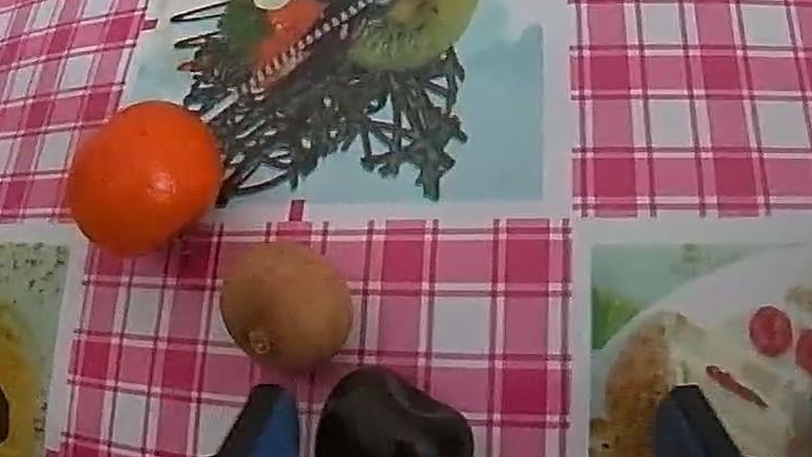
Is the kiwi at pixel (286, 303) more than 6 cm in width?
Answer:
Nope
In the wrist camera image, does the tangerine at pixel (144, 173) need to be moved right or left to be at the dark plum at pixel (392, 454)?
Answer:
Right
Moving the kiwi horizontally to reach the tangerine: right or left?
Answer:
Left
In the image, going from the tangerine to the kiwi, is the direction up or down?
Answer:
Down
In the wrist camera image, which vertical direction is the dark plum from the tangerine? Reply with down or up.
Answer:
Down
